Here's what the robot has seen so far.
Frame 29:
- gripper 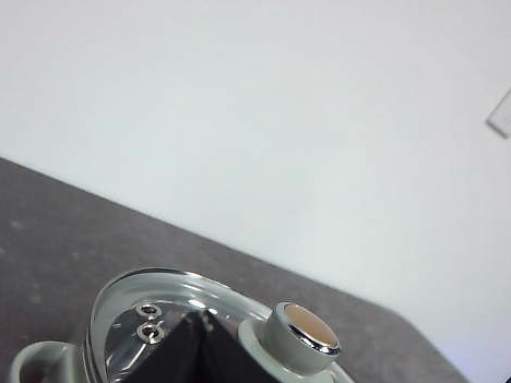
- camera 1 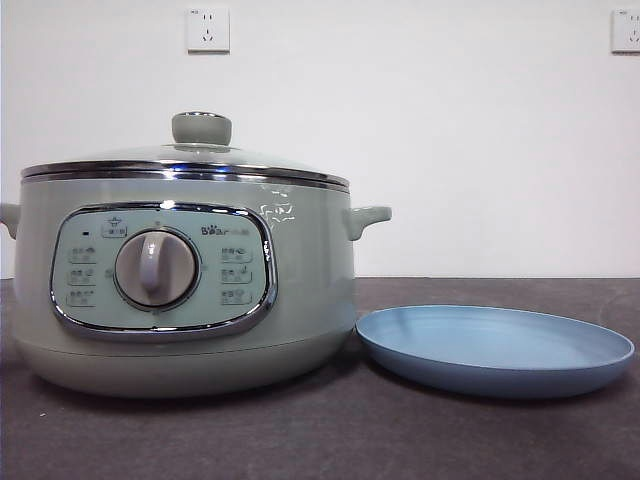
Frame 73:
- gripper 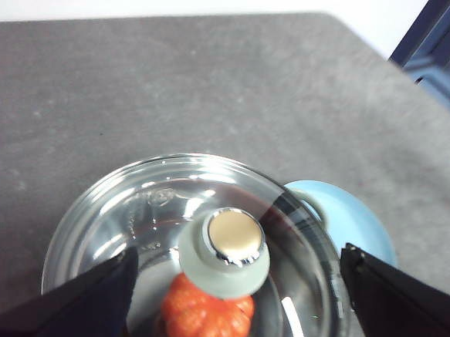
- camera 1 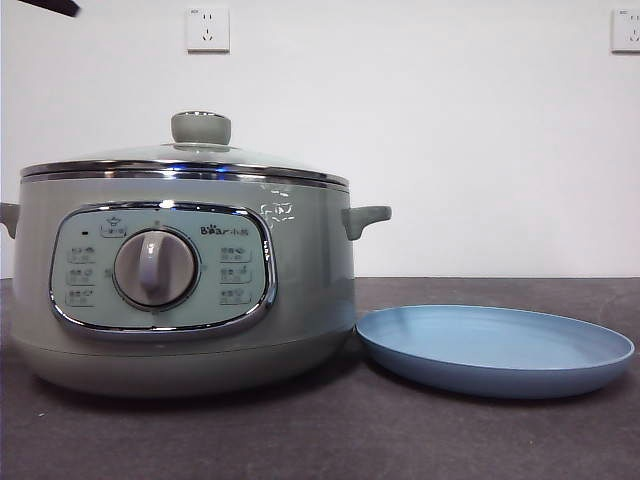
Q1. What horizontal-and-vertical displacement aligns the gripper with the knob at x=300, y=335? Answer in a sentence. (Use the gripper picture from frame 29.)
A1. Shift 6 cm right and 9 cm down.

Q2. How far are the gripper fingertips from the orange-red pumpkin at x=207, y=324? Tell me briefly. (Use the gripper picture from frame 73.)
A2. approx 16 cm

